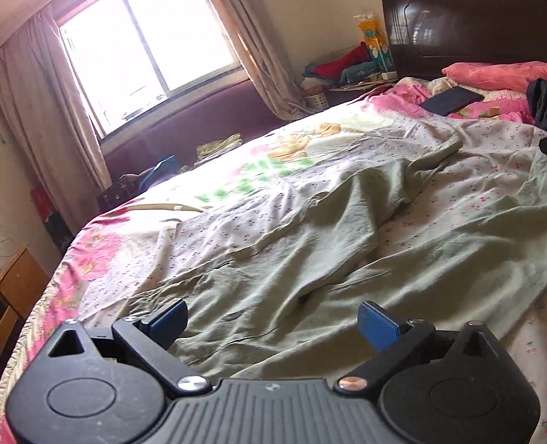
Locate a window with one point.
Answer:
[152,42]

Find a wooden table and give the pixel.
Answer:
(5, 288)

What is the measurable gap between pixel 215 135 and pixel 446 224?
6.436 feet

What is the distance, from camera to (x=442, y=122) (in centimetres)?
60.0

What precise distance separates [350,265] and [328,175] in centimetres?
30.6

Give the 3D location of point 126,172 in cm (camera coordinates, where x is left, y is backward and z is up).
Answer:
(115.6, -192.6, 40.6)

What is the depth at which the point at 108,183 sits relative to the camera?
186.0cm

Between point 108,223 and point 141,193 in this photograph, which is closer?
point 108,223

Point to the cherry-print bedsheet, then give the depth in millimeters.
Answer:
(465, 178), 395 millimeters

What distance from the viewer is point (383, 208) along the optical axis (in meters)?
0.406

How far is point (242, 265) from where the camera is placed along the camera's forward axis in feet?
1.485

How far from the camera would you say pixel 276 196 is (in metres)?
0.591

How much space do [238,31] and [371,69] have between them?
1.052 m

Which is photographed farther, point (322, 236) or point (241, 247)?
point (241, 247)

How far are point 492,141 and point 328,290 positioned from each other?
0.558 meters

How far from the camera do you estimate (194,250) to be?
54.4 cm

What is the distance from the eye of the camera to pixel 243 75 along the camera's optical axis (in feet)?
6.572

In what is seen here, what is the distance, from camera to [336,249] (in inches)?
14.74

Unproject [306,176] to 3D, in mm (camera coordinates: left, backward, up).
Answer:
(-80, -646, 109)

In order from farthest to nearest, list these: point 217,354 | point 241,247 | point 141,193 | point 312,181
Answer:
point 141,193 → point 312,181 → point 241,247 → point 217,354
